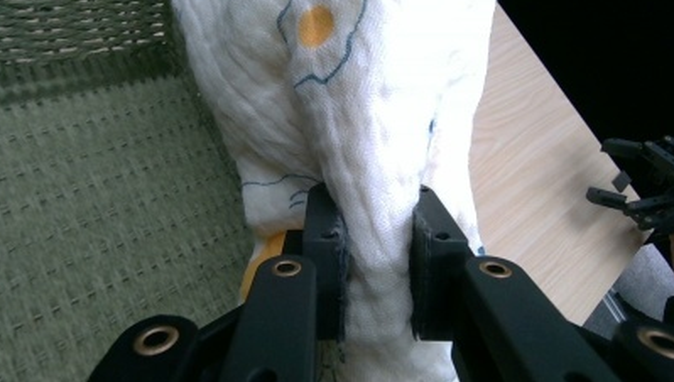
I want to know how far the cloth at (375, 154) is from the camera.

8.3 centimeters.

How far does the surface at (49, 328) lie from the point of view of this shot?

23.3 centimeters.

Say the depth of the surface at (413, 340).

9.4 centimeters.

